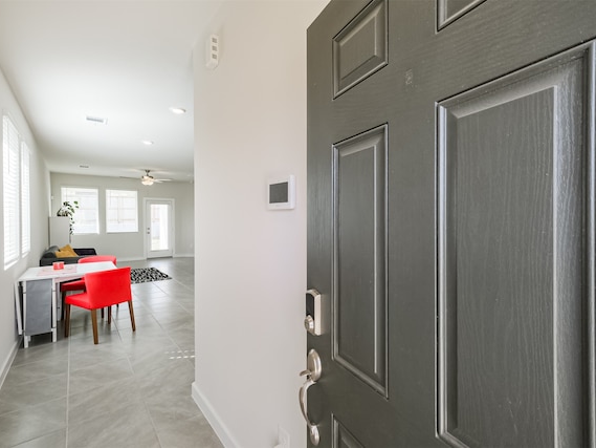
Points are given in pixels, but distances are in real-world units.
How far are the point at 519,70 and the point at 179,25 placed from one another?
2.46 m

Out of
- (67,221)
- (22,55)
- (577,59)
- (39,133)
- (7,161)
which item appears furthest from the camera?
(67,221)

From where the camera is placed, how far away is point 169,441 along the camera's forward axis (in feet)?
6.75

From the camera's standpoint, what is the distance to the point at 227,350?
1928 millimetres

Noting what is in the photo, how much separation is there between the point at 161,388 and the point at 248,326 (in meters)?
1.60

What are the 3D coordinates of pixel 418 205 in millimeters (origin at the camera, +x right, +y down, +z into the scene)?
(216, -34, 557)

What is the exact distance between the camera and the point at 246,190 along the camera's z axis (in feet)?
5.57

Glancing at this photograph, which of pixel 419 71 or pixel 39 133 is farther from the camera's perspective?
pixel 39 133

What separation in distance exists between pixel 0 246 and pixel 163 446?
7.72 ft

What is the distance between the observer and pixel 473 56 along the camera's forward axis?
466 mm

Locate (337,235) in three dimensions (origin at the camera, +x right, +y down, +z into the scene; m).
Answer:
(0.10, 0.03, 0.81)

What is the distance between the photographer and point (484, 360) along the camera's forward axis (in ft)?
1.50

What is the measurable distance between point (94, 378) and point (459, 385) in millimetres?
3373

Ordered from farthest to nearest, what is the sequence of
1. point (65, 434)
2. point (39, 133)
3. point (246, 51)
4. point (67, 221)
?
point (67, 221) > point (39, 133) > point (65, 434) > point (246, 51)

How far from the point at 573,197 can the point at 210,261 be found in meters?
2.09

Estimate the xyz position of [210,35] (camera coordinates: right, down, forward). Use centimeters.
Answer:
(-60, -128, 218)

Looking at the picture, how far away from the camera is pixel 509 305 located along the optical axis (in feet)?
1.40

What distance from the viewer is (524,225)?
408mm

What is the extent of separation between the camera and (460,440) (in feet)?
1.62

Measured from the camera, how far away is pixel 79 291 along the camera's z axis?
15.7 feet

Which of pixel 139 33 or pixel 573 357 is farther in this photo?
pixel 139 33

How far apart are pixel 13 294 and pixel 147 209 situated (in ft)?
25.8

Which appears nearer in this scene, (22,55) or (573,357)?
(573,357)
